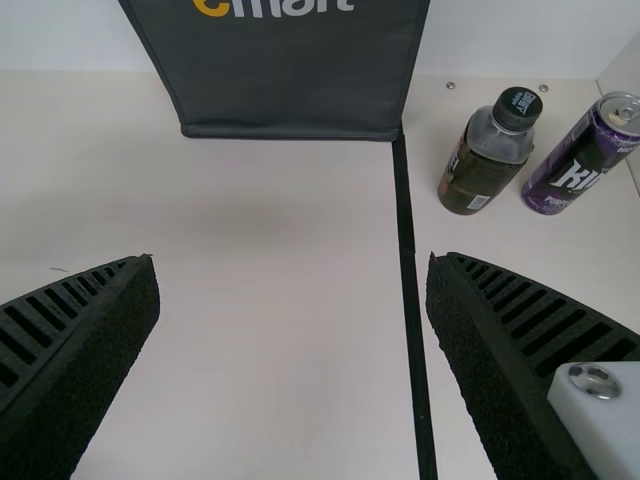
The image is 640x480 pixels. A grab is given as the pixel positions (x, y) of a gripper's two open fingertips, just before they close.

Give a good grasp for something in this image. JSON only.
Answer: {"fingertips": [[465, 120], [545, 149]]}

